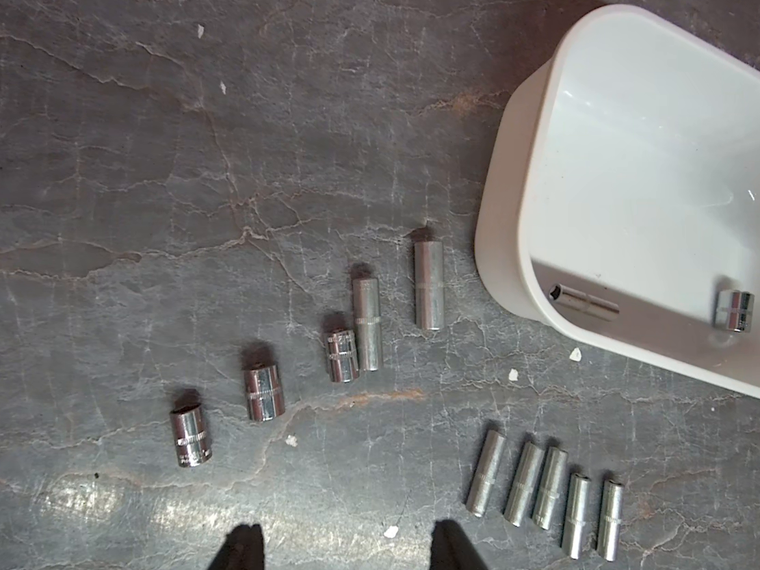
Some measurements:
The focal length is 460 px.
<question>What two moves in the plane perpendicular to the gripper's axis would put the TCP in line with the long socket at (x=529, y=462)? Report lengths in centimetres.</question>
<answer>right: 11.4 / down: 13.2</answer>
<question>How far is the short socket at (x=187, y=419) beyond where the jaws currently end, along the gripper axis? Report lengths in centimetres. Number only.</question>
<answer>11.2</answer>
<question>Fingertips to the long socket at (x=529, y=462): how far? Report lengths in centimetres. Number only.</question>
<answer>22.7</answer>
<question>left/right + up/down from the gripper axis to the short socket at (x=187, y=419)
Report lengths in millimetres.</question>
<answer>left: 77 / down: 70</answer>
